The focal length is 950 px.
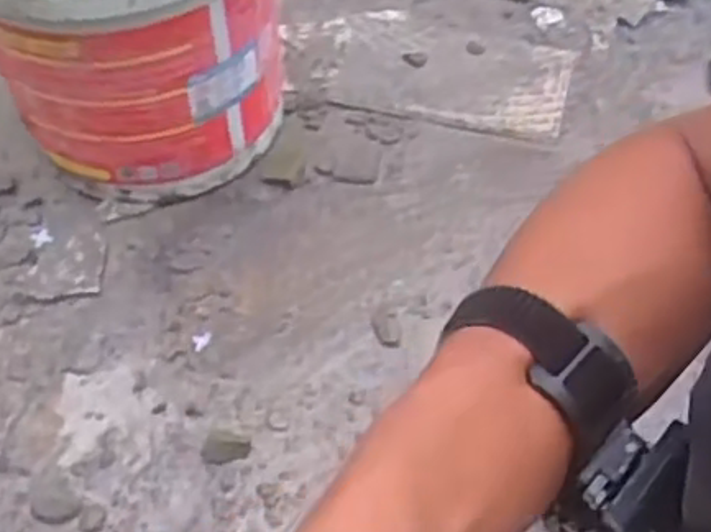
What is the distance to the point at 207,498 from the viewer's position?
2.273 feet

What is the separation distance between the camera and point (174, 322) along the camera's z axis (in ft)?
2.56

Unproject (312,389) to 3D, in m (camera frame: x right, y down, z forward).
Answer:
(-0.032, 0.095, 0.732)

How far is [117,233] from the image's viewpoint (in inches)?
32.84

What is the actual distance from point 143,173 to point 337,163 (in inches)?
6.78

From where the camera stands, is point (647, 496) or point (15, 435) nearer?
point (647, 496)

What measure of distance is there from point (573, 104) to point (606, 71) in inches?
2.29

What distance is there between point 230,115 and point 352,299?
18.4cm

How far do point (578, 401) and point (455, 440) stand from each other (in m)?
0.05

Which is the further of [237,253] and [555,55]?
[555,55]

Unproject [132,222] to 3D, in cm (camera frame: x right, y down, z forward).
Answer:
(-19.2, -3.8, 83.9)

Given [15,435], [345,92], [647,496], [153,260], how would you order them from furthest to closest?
[345,92] → [153,260] → [15,435] → [647,496]

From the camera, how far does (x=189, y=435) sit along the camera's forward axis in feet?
2.37

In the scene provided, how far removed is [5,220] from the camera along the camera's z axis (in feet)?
2.78

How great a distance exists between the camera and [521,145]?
86.6 cm

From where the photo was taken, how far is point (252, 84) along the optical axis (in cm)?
79.8

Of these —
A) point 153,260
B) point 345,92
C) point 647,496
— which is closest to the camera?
point 647,496

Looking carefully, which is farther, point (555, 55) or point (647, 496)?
point (555, 55)

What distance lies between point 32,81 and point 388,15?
379mm

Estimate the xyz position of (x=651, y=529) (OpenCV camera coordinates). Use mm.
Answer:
(96, 86, 301)

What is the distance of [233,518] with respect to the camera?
68.3cm

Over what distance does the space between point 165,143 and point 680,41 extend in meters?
0.51

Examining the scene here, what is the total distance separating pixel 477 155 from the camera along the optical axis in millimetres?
867
